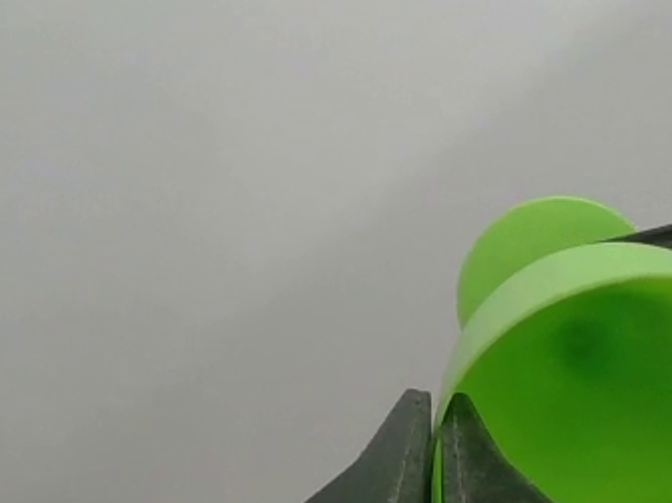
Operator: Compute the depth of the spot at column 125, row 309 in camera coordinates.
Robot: I'd say 49.1 cm.
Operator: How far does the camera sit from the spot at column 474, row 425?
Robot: Maybe 12.1 cm.
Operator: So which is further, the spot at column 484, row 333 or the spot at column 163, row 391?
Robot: The spot at column 163, row 391 is more distant.
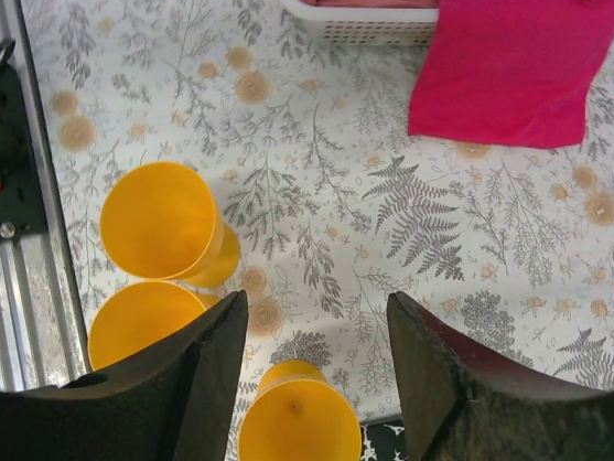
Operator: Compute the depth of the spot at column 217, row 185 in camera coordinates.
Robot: I'd say 48.3 cm.
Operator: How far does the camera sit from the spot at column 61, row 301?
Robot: Maybe 45.3 cm.
